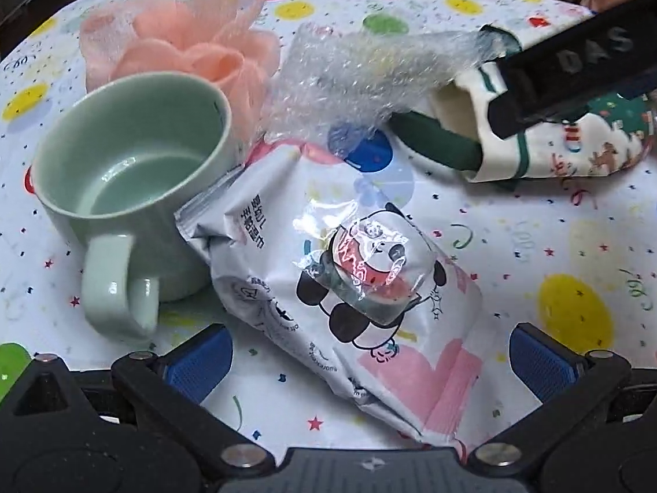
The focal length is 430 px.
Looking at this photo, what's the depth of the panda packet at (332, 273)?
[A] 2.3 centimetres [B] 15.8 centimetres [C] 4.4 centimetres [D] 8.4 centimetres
B
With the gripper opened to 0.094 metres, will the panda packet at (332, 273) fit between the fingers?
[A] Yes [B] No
A
